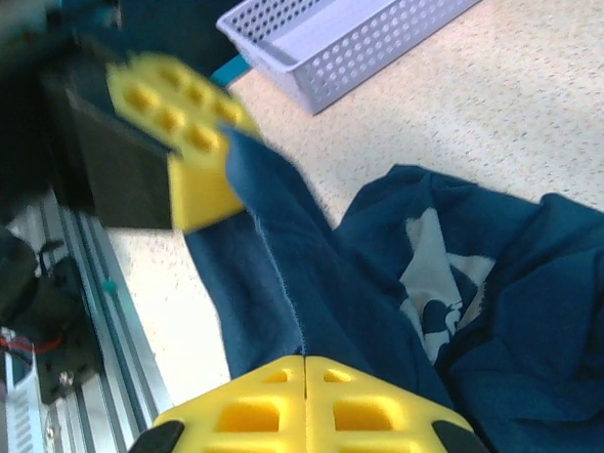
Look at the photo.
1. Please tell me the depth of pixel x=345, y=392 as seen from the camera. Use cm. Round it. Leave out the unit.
7
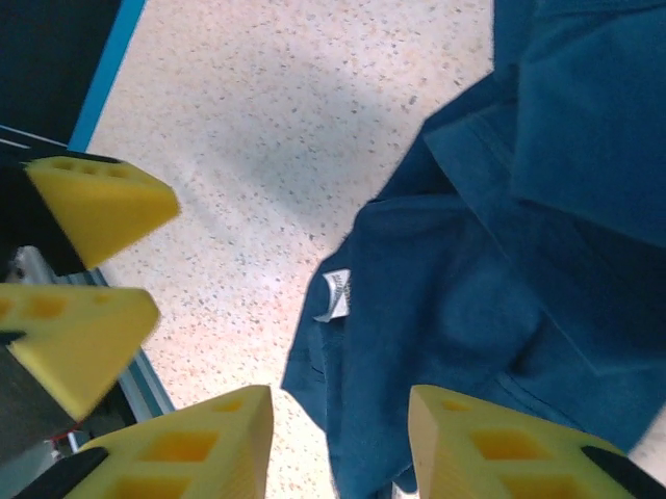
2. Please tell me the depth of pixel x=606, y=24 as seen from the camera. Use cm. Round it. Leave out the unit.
12
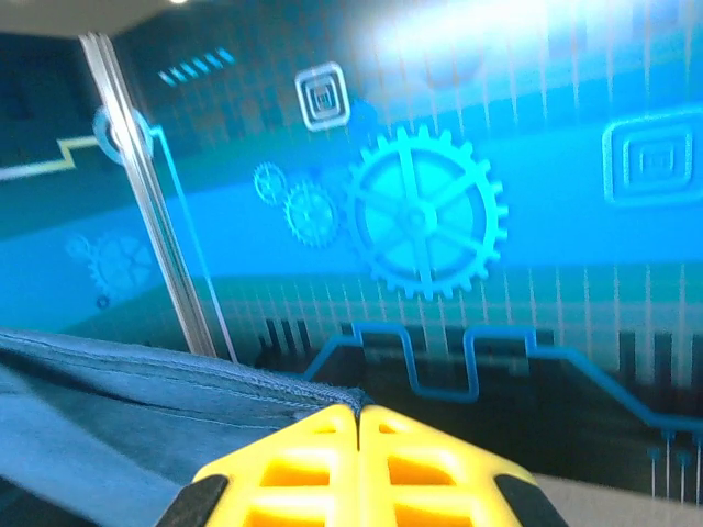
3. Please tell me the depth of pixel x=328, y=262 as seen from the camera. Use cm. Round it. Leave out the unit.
82
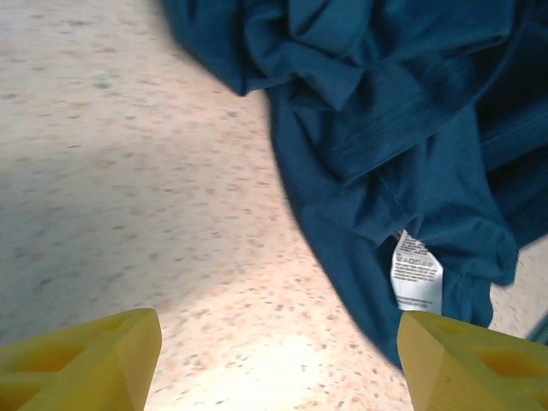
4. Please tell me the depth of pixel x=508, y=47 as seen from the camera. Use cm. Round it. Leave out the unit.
17
